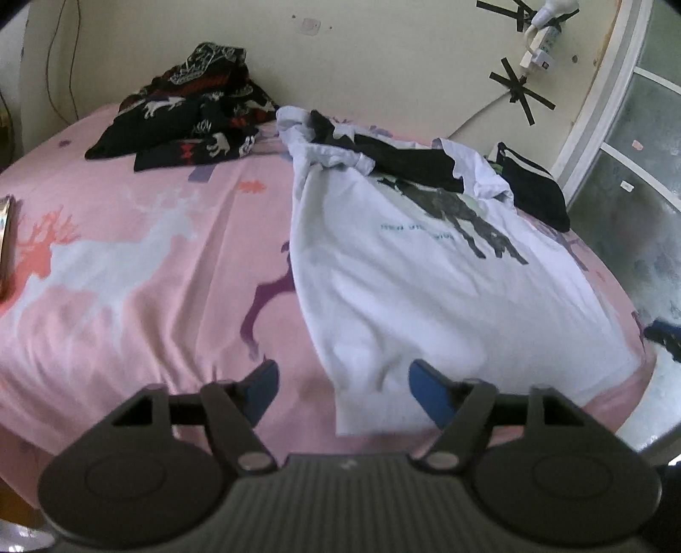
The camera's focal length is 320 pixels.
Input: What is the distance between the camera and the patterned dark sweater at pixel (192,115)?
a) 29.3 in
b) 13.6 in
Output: b
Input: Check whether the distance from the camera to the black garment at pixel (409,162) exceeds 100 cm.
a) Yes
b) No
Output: b
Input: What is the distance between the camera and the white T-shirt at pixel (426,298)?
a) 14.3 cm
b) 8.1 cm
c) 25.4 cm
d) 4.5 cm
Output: c
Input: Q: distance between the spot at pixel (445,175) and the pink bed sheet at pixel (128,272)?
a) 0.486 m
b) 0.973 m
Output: a
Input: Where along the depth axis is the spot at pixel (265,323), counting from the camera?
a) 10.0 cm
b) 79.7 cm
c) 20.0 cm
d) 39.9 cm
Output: c
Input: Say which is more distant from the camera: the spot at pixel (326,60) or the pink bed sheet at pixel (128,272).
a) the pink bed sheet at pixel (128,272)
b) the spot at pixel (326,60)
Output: b
